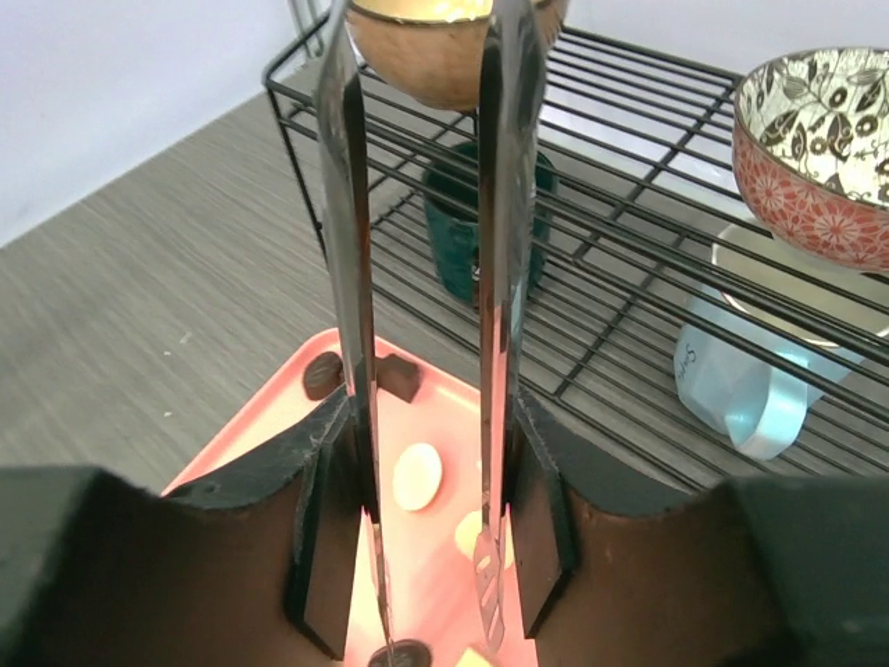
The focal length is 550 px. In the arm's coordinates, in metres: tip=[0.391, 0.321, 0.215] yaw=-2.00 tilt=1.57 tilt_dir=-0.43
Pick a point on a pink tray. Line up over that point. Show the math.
Pink tray: at (434, 589)
Spot straight below the gripper: (468, 587)
Error right in the picture ≈ -0.019 m
Error up in the picture ≈ -0.001 m
Picture right, in the arm's axes = (cos(yaw), sin(yaw)) = (cos(-2.00), sin(-2.00)) = (-0.416, -0.909)
Picture up, in the arm's axes = (-sin(yaw), cos(yaw)) = (0.909, -0.416)
Move = error right · picture right + error up · picture up = -0.019 · (-0.416, -0.909) + (-0.001) · (0.909, -0.416) = (0.007, 0.018) m
New position = tip + move = (0.391, 0.321) + (0.007, 0.018) = (0.398, 0.339) m
Length of the move = √(0.007² + 0.018²) = 0.019 m
Lined up to begin with (within 0.02 m)? 0.019 < 0.02, so yes
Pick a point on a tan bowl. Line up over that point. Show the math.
Tan bowl: at (421, 45)
Spot straight below the gripper: (468, 587)
Error right in the picture ≈ -0.010 m
Error up in the picture ≈ 0.195 m
Picture right, in the arm's axes = (cos(yaw), sin(yaw)) = (cos(-2.00), sin(-2.00)) = (-0.416, -0.909)
Picture up, in the arm's axes = (-sin(yaw), cos(yaw)) = (0.909, -0.416)
Move = error right · picture right + error up · picture up = -0.010 · (-0.416, -0.909) + 0.195 · (0.909, -0.416) = (0.181, -0.072) m
New position = tip + move = (0.391, 0.321) + (0.181, -0.072) = (0.572, 0.249) m
Length of the move = √(0.181² + (-0.072)²) = 0.195 m
Lined up to begin with (within 0.02 m)? 0.195 ≥ 0.02, so no
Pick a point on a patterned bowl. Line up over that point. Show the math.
Patterned bowl: at (810, 146)
Spot straight below the gripper: (468, 587)
Error right in the picture ≈ 0.170 m
Error up in the picture ≈ 0.147 m
Picture right, in the arm's axes = (cos(yaw), sin(yaw)) = (cos(-2.00), sin(-2.00)) = (-0.416, -0.909)
Picture up, in the arm's axes = (-sin(yaw), cos(yaw)) = (0.909, -0.416)
Move = error right · picture right + error up · picture up = 0.170 · (-0.416, -0.909) + 0.147 · (0.909, -0.416) = (0.063, -0.216) m
New position = tip + move = (0.391, 0.321) + (0.063, -0.216) = (0.454, 0.105) m
Length of the move = √(0.063² + (-0.216)²) = 0.225 m
Lined up to begin with (within 0.02 m)? 0.225 ≥ 0.02, so no
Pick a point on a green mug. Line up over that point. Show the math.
Green mug: at (452, 228)
Spot straight below the gripper: (468, 587)
Error right in the picture ≈ -0.003 m
Error up in the picture ≈ 0.184 m
Picture right, in the arm's axes = (cos(yaw), sin(yaw)) = (cos(-2.00), sin(-2.00)) = (-0.416, -0.909)
Picture up, in the arm's axes = (-sin(yaw), cos(yaw)) = (0.909, -0.416)
Move = error right · picture right + error up · picture up = -0.003 · (-0.416, -0.909) + 0.184 · (0.909, -0.416) = (0.169, -0.074) m
New position = tip + move = (0.391, 0.321) + (0.169, -0.074) = (0.560, 0.247) m
Length of the move = √(0.169² + (-0.074)²) = 0.184 m
Lined up to begin with (within 0.02 m)? 0.184 ≥ 0.02, so no
